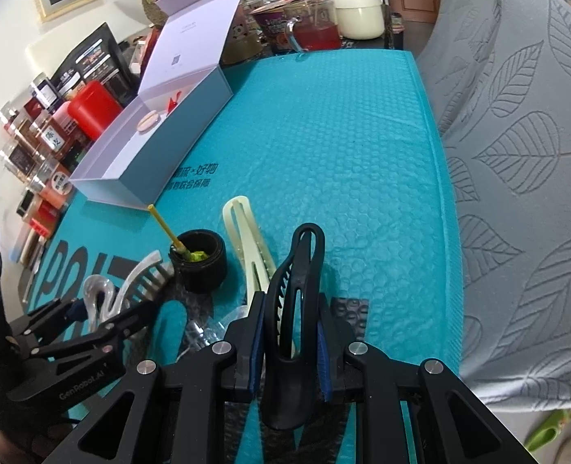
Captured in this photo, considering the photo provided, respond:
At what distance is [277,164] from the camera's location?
227 millimetres

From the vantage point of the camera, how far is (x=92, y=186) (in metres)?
0.269

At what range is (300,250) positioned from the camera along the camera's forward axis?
0.132 m

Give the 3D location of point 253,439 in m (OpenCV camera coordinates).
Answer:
(-0.021, 0.129, 0.116)

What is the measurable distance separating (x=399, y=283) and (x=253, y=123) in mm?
236

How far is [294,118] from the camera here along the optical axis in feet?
0.844

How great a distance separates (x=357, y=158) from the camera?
7.94 inches

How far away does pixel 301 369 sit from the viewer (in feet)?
0.290

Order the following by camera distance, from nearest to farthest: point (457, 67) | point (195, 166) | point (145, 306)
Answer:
point (145, 306) → point (195, 166) → point (457, 67)

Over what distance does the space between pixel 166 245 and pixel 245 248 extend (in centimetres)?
10.4

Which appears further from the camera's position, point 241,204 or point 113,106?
point 113,106

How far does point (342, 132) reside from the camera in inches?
8.79

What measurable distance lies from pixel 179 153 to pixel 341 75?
228 mm

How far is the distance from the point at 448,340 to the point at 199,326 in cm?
16.7

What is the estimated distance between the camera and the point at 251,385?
0.065 m

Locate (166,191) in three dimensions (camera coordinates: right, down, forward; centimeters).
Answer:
(-13.8, -4.6, 26.5)

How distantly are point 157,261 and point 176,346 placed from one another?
68 mm

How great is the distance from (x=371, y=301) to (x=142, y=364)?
12.7 cm

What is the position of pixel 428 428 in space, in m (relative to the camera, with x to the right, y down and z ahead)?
(0.038, 0.052, 0.043)

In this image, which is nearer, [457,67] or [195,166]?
[195,166]

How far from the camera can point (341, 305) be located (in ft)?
0.487

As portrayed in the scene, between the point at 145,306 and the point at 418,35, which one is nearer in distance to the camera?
the point at 145,306

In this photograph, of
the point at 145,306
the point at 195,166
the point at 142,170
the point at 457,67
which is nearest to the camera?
the point at 145,306
